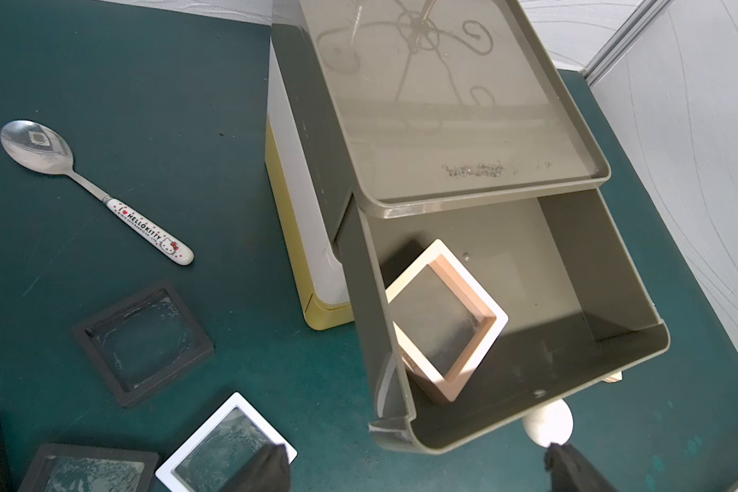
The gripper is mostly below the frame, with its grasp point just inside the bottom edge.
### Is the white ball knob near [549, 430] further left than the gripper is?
No

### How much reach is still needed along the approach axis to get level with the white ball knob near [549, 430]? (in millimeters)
80 millimeters

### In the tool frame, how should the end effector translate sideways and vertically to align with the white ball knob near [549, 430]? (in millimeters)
Right 74 millimeters, down 83 millimeters

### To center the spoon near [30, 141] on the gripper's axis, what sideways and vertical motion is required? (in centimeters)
Left 32.1 centimeters, up 4.2 centimeters

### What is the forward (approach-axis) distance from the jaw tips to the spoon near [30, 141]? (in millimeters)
242 millimeters

